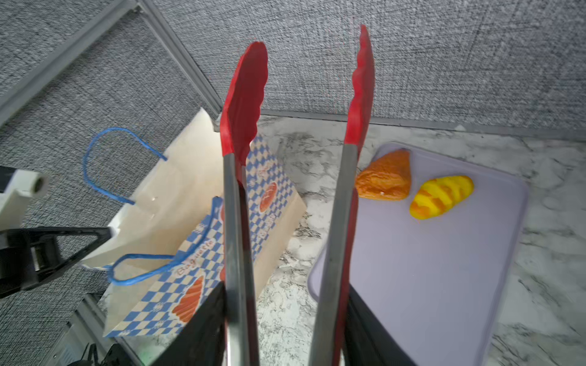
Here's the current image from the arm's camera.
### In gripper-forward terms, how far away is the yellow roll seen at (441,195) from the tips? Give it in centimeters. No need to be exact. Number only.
27

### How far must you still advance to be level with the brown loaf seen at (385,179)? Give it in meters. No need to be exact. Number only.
0.32

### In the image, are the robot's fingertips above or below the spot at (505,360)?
above

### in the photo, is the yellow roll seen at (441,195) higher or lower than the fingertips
higher

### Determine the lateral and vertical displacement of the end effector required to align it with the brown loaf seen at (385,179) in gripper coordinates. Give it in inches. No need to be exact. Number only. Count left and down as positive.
-8, 4

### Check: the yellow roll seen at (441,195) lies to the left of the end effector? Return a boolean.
false

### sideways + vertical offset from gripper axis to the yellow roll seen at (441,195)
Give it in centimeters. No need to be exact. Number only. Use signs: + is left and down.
-29, 11

